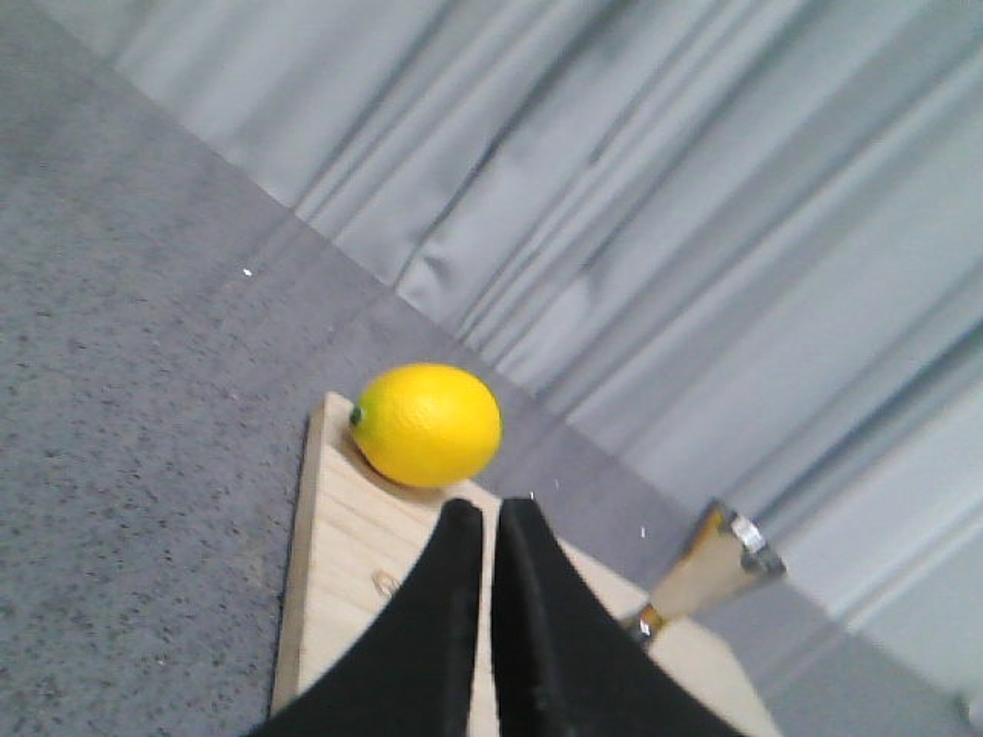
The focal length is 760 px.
Were the lemon located at (429, 424) swapped with the jigger located at (708, 571), would the lemon located at (429, 424) move toward the right side of the frame?
Answer: yes
Looking from the camera, where would a wedge on the jigger located at (708, 571) stop it from drifting sideways into the lemon located at (429, 424), right or left?
Answer: left
